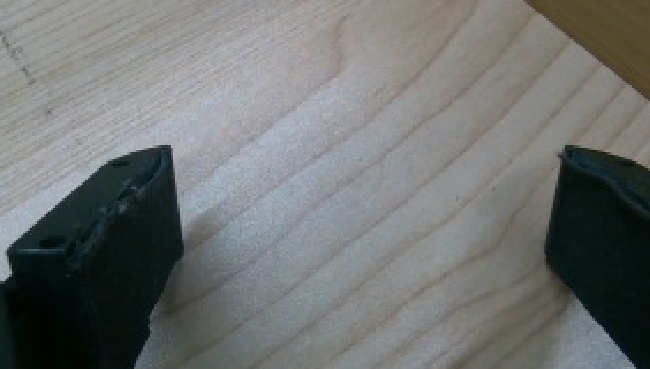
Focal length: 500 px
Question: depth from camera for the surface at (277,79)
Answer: About 12.0 cm from the camera.

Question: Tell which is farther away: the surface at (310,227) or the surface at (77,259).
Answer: The surface at (310,227) is more distant.

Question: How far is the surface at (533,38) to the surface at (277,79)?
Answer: Looks like 6.5 cm.

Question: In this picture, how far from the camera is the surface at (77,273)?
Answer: Depth: 6.1 cm.

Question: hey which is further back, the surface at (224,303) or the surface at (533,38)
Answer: It's the surface at (533,38).

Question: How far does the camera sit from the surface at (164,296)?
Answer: Around 9.8 cm.

